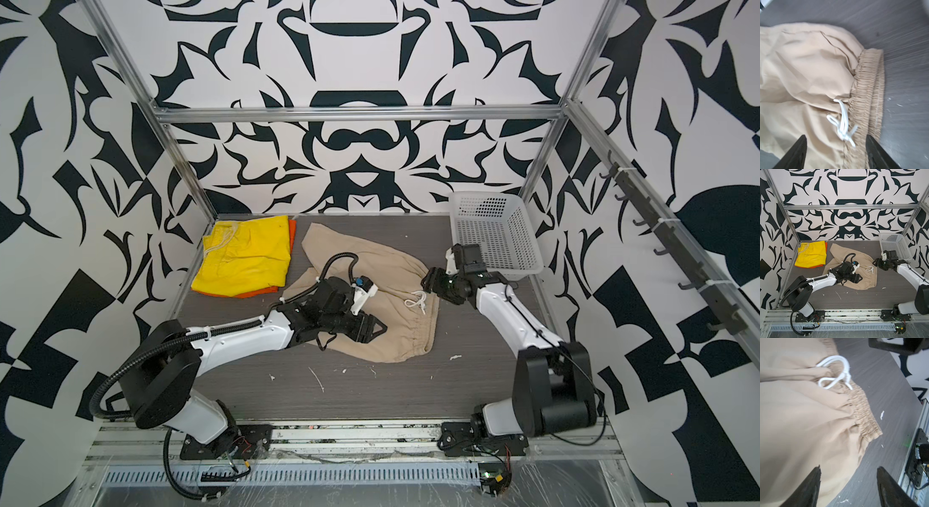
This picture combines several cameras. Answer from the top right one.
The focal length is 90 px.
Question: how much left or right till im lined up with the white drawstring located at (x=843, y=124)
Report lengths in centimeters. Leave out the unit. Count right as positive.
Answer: 1.3

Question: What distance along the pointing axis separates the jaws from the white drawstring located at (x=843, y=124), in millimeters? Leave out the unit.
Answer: 55

